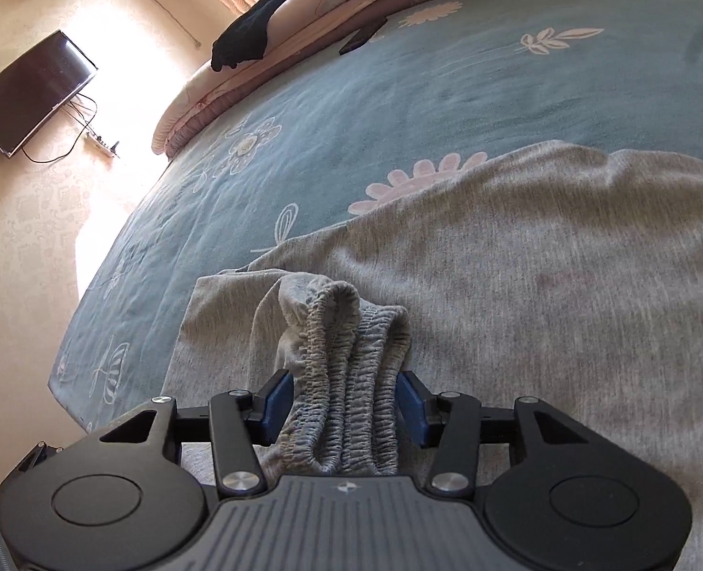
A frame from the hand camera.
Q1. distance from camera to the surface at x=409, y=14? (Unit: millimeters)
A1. 630 millimeters

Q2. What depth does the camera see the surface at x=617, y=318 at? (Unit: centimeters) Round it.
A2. 13 centimeters

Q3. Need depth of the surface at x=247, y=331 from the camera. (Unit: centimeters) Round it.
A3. 28 centimeters

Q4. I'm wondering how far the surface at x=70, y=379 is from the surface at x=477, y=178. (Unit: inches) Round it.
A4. 34 inches

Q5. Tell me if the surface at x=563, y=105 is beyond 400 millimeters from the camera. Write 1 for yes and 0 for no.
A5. 0

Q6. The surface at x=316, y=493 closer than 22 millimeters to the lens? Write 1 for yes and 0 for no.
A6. 0

